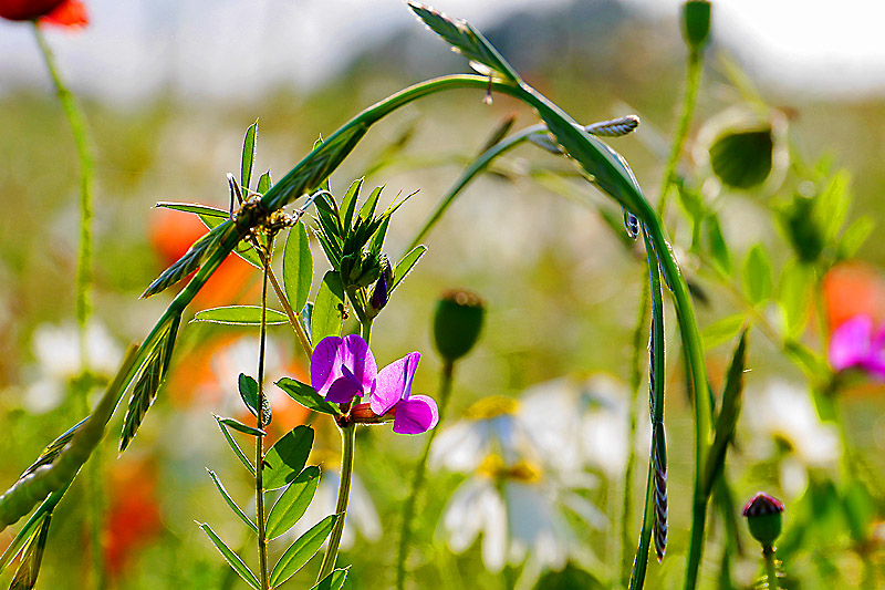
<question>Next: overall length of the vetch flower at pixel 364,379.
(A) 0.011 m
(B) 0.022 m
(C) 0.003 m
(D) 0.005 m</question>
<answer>B</answer>
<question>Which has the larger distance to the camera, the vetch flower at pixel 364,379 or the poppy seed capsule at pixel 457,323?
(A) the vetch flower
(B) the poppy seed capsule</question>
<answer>B</answer>
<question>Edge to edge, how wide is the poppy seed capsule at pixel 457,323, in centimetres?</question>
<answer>1.2 cm</answer>
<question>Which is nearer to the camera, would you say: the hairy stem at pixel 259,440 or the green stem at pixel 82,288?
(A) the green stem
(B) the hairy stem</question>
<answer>B</answer>
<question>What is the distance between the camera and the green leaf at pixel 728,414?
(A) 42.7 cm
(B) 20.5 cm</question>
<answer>B</answer>
